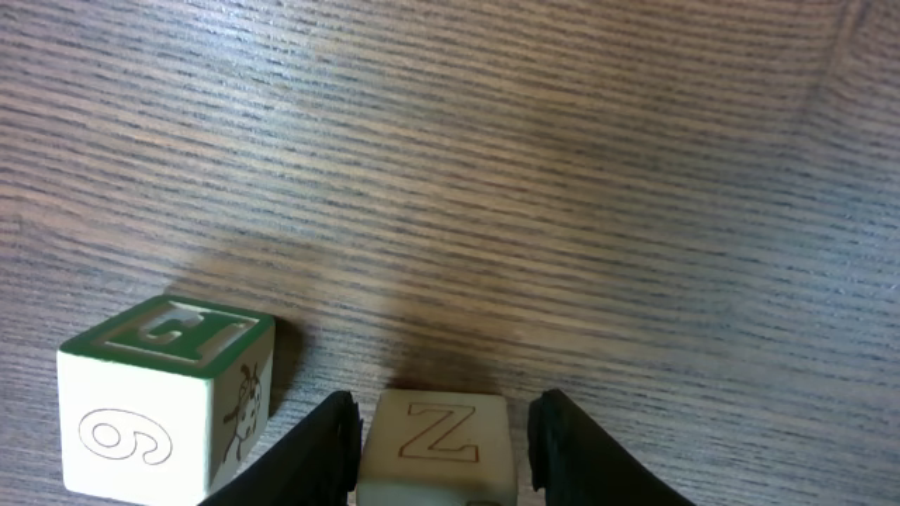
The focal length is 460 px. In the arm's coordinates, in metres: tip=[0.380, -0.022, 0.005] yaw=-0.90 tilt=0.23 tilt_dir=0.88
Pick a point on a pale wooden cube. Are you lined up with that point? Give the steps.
Pale wooden cube: at (439, 463)
Spot straight below the gripper: (447, 416)
Gap right in the picture: about 0.000 m
Gap up in the picture: about -0.002 m
Picture right, in the arm's axes = (cos(yaw), sin(yaw)) = (cos(-0.90), sin(-0.90)) = (0.622, -0.783)
Picture up, in the arm's axes = (-sin(yaw), cos(yaw)) = (0.783, 0.622)
Move = gap right * picture right + gap up * picture up = 0.000 * (0.622, -0.783) + (-0.002) * (0.783, 0.622) = (-0.002, -0.001) m
Goal = tip + move = (0.380, -0.022) + (-0.002, -0.001) = (0.378, -0.023) m
Distance to move = sqrt((-0.002)^2 + (-0.001)^2) = 0.002 m
Lined up (within 0.02 m)? 0.002 < 0.02, so yes
